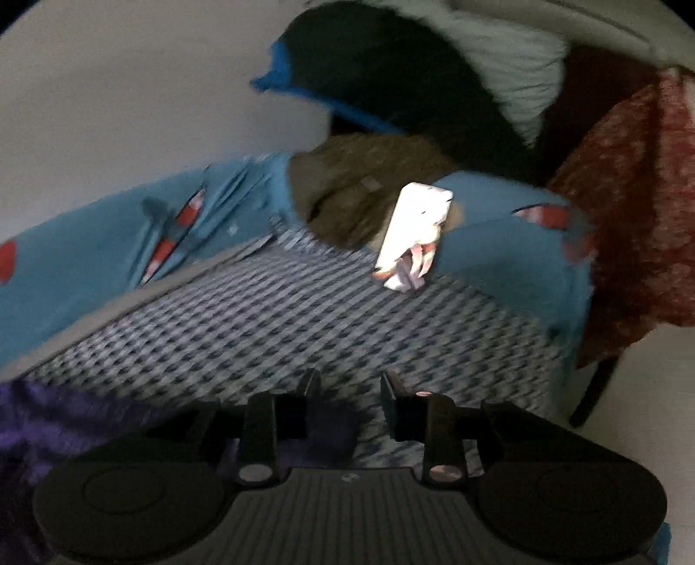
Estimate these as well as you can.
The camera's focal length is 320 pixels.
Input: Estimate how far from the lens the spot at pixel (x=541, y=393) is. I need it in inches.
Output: 12.3 in
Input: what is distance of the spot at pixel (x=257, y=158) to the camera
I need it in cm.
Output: 60.5 cm
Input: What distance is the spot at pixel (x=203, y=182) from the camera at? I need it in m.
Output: 0.516 m
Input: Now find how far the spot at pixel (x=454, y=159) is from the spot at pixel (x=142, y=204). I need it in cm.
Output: 51.0 cm
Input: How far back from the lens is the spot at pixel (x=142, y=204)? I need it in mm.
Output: 433 mm
